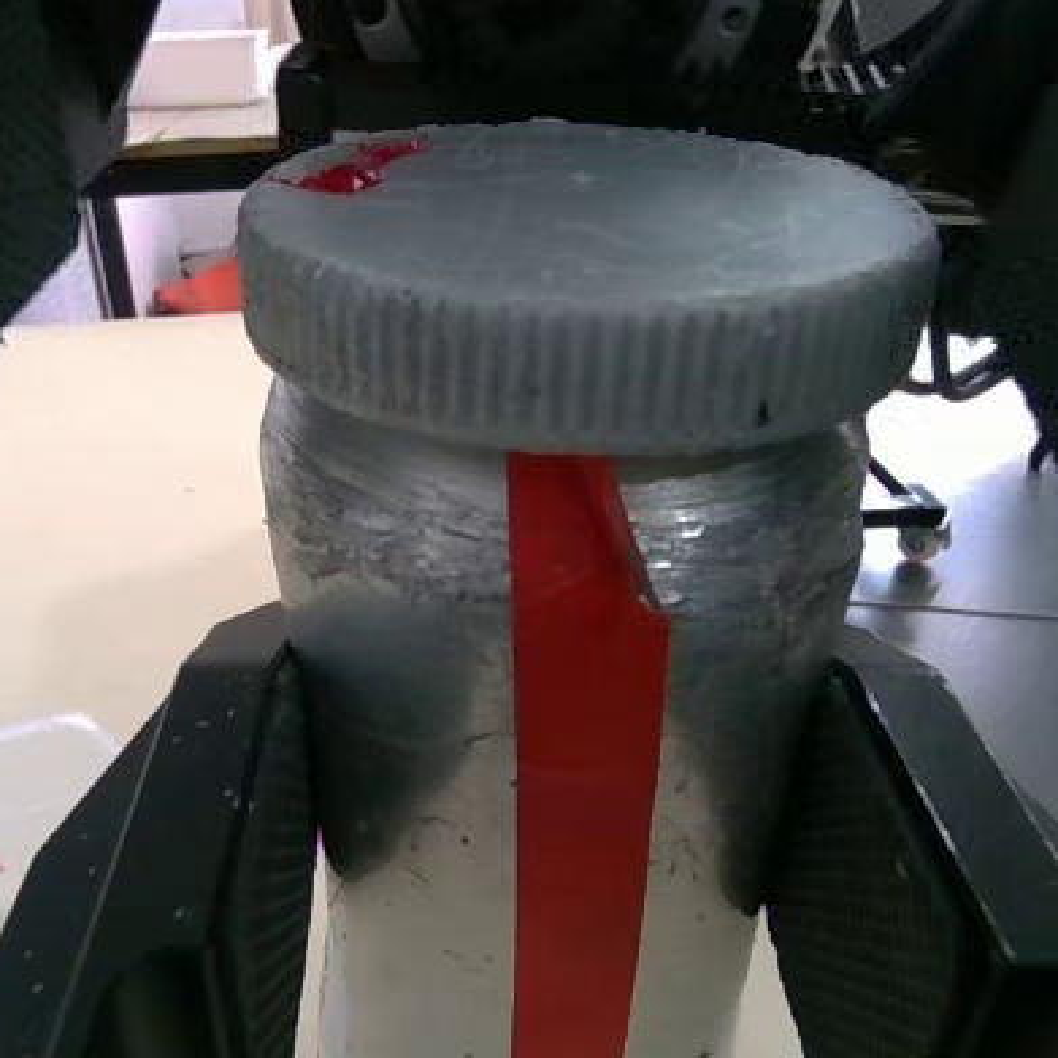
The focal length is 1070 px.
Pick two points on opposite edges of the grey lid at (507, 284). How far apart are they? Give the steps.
True size: about 4.3 cm
Edge pixels: (245, 275), (929, 300)
Size in pixels = sqrt((929 - 245)^2 + (300 - 275)^2) = 684 px
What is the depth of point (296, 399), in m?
0.07
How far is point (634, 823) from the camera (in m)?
0.07
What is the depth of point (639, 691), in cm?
6.7
